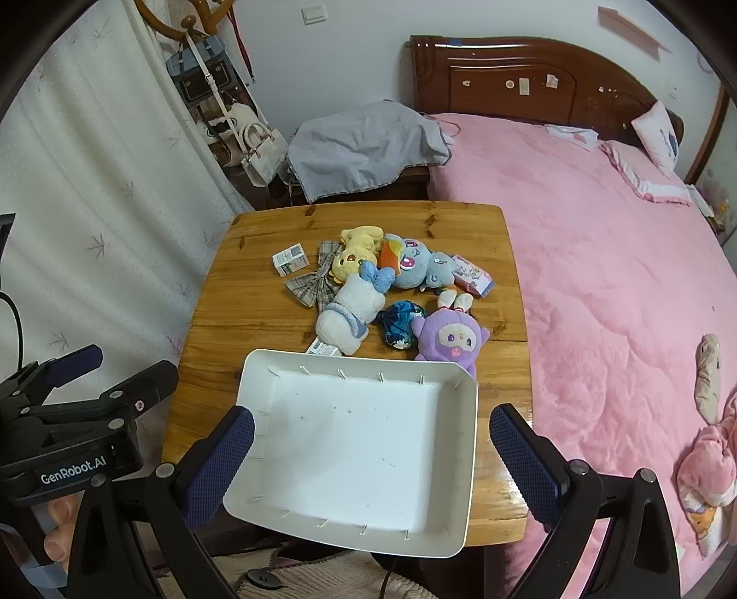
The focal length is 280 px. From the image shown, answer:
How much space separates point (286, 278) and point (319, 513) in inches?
15.46

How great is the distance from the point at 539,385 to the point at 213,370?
60.5cm

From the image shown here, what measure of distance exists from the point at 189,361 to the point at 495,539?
596 millimetres

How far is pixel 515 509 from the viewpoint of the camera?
0.33 m

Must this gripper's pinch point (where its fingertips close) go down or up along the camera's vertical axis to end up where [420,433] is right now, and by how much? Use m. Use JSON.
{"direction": "down", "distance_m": 0.133}

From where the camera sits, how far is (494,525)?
0.33 m

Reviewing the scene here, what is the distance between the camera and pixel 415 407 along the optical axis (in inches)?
15.44

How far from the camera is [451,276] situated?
0.45 meters

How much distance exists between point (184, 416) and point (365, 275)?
385 millimetres

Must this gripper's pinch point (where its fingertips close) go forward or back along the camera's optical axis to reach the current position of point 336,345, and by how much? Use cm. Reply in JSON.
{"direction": "forward", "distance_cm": 28.2}

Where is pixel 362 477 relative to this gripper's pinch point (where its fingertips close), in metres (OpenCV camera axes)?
(-0.014, 0.192, 0.224)

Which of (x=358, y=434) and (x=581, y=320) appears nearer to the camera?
(x=358, y=434)

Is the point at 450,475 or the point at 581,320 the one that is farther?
the point at 581,320

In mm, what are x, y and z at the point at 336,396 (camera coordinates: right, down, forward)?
(-51, 118, 398)

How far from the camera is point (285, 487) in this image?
13.47 inches

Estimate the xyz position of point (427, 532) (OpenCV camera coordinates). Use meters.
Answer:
(0.079, 0.308, 0.308)

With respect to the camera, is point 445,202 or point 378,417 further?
point 445,202

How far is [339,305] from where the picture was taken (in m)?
0.41

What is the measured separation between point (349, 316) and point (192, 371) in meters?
0.29

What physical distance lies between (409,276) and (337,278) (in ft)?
0.38

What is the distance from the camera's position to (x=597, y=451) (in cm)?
39.0

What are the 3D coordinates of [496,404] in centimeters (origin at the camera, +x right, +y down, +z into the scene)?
(19.9, 14.2, 40.6)

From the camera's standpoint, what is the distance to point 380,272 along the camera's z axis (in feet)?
1.43

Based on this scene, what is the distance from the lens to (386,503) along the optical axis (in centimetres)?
33.7

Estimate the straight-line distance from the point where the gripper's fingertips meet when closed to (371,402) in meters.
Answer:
0.28
